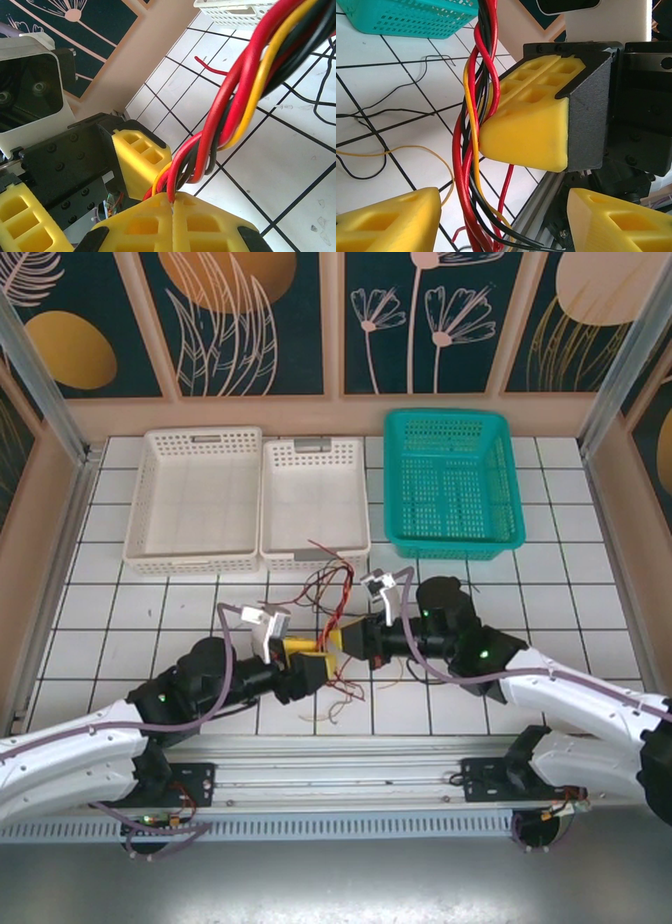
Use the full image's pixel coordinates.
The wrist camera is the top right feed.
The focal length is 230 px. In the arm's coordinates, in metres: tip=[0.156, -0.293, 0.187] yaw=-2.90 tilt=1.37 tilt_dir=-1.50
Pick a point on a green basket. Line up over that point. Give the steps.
Green basket: at (399, 8)
Where the gripper would land: (495, 203)
Offset right in the image: about -0.109 m
Offset up in the image: about 0.290 m
Image right, in the arm's axes = (cos(yaw), sin(yaw)) = (cos(-2.90), sin(-2.90)) = (-0.971, -0.239)
Image up, in the arm's axes = (-sin(yaw), cos(yaw)) = (0.239, -0.971)
Move = offset right * image right + offset up * image up = -0.109 * (-0.971, -0.239) + 0.290 * (0.239, -0.971) = (0.175, -0.256) m
Target = tip + move = (0.156, -0.293) + (0.175, -0.256) = (0.331, -0.549) m
Length of the move = sqrt(0.175^2 + (-0.256)^2) = 0.310 m
Lined up before moving (within 0.02 m)? 0.310 >= 0.02, so no
